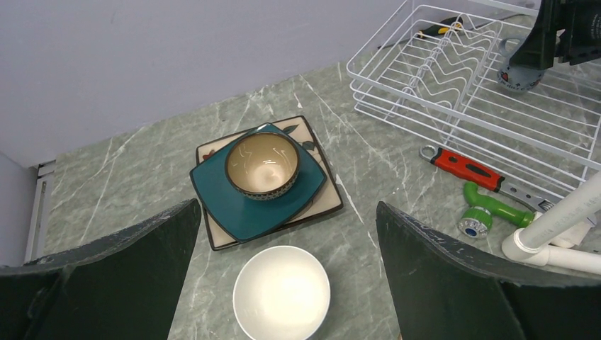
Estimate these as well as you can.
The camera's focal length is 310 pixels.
Input: Could you check if the brown glazed bowl at pixel <262, 164> is closer to the camera than 200 mm? Answer yes or no.
Output: No
Input: From this vantage point, how far off is the dish rack at pixel <439, 71>?
Output: 636 mm
Input: Find the distance between the teal square plate at pixel <220, 191> and the spot at <313, 246>.
Output: 170 mm
Input: I need to know: is the teal square plate at pixel <220, 191> over 400 mm from the camera? Answer yes or no.
Output: Yes
